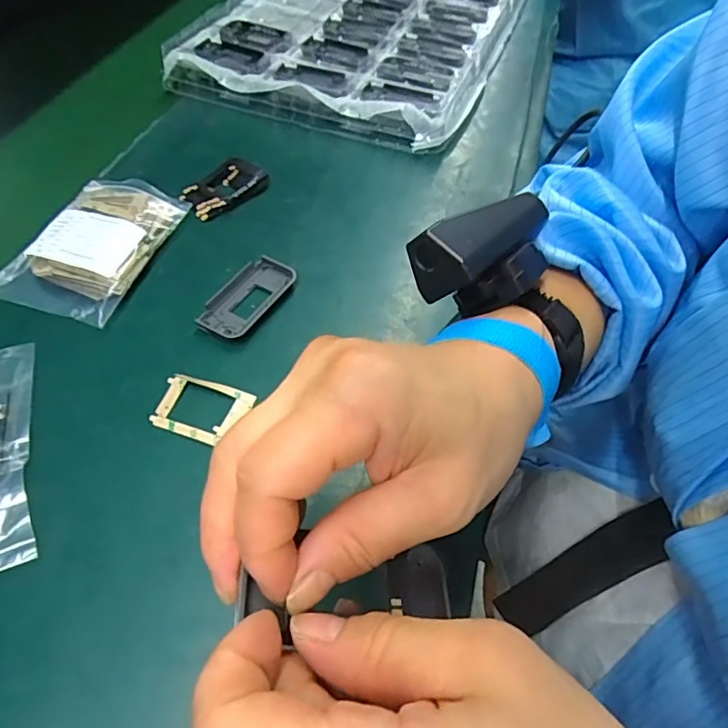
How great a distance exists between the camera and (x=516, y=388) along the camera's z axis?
0.20 metres

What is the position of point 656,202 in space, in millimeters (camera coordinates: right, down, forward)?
(148, -82, 263)

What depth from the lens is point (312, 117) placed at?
50.0 cm

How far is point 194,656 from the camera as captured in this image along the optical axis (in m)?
0.24

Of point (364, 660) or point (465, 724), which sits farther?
point (364, 660)

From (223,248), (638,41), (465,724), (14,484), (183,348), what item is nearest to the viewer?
(465,724)

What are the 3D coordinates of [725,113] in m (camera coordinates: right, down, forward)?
(0.160, -0.111, 0.231)

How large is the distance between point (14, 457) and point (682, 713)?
376 millimetres

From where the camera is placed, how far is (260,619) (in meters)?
0.15

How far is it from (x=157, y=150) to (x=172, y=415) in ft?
0.91

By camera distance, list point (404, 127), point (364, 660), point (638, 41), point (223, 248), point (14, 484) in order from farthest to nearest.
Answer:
point (638, 41), point (404, 127), point (223, 248), point (14, 484), point (364, 660)

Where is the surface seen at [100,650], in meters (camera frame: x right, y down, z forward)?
(-0.122, 0.133, 0.242)

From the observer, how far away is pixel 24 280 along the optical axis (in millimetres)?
363

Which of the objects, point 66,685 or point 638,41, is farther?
point 638,41

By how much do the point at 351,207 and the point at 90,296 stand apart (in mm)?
217

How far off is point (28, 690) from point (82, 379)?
0.17 m

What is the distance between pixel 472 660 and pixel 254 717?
5.5cm

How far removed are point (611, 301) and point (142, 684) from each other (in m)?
0.28

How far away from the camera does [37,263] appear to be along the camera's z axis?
0.36 metres

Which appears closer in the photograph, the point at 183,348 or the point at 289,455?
the point at 289,455

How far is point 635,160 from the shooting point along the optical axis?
26.1cm

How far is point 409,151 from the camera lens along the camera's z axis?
489 mm

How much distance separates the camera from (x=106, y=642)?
243 mm
